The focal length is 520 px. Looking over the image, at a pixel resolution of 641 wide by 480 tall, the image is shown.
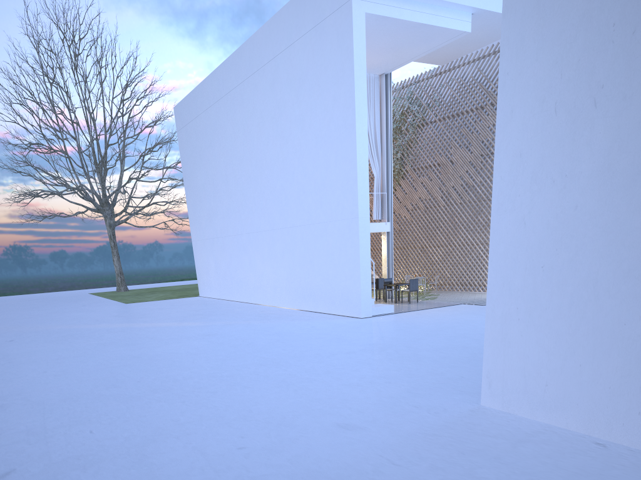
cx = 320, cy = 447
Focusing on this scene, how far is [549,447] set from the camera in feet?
8.63

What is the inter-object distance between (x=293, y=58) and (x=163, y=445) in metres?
7.43

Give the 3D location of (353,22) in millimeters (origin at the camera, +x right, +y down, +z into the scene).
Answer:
(409, -5281, 6406)

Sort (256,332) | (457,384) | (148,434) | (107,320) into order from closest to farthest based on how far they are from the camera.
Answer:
(148,434)
(457,384)
(256,332)
(107,320)

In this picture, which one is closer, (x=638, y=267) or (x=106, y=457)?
(x=638, y=267)

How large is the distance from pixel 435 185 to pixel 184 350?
747 cm

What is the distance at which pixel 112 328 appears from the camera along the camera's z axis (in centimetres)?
841

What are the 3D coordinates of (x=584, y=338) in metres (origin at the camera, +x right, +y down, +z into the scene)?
(1.36, -0.56, 2.65)

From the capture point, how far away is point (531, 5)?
248cm

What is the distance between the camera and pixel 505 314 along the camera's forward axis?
303 centimetres

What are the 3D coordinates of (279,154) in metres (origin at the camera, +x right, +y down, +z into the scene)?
(-0.69, -4.90, 8.63)

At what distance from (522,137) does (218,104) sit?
959cm

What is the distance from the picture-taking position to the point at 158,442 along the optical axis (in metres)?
3.05

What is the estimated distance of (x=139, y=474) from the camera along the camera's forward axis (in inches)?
103

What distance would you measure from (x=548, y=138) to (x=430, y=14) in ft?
19.9

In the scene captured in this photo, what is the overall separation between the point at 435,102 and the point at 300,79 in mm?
4117

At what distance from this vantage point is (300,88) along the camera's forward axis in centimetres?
767

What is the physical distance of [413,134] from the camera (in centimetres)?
1075

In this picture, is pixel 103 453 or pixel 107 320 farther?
pixel 107 320

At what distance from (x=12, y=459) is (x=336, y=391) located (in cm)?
216

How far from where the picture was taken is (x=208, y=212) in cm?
1192

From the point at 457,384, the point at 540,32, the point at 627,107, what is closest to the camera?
the point at 627,107

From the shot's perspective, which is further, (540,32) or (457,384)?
(457,384)
